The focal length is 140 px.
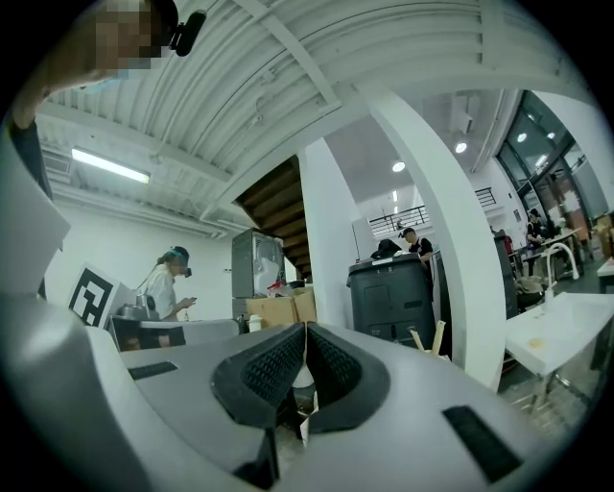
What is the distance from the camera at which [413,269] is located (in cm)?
79.7

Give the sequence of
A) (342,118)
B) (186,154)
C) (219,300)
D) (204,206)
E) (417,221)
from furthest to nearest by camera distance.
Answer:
(417,221) > (219,300) > (204,206) > (186,154) > (342,118)

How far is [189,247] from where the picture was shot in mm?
2514

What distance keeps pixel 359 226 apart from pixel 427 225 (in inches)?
169.07

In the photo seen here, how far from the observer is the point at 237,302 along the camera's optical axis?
162.1 cm

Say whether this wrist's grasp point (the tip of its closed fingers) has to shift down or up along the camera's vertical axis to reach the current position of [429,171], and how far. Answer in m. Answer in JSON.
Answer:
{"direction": "up", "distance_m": 0.439}

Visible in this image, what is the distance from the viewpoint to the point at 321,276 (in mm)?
1027

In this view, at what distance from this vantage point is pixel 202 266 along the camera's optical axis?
267.1cm

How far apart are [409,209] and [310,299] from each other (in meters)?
6.354

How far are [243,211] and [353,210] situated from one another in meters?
2.167

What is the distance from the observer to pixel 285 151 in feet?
4.655

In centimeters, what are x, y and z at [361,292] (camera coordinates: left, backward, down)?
(-36.9, -93.7, 30.0)

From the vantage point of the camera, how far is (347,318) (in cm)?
121.7

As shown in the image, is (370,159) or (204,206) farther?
(370,159)

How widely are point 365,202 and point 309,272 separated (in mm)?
4446

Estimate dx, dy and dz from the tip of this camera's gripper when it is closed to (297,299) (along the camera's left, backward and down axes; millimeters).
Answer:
(54, -797, 273)

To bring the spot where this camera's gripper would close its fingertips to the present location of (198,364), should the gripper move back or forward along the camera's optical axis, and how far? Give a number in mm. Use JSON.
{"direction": "back", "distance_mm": 62}

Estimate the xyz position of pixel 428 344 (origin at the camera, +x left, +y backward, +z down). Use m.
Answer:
(-0.758, -0.647, 0.599)

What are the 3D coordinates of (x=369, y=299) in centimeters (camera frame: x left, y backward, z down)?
(-41.6, -89.2, 33.6)

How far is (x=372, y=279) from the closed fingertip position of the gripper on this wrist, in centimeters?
93.0

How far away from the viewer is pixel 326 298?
0.973m

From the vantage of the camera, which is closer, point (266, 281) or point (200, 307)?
point (266, 281)

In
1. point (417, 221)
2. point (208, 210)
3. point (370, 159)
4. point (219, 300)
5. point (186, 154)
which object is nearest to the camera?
point (186, 154)

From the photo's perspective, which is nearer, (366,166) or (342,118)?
(342,118)

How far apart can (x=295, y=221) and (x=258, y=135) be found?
1.446 m

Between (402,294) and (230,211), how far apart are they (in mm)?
2820

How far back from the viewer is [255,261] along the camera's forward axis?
161.5 cm
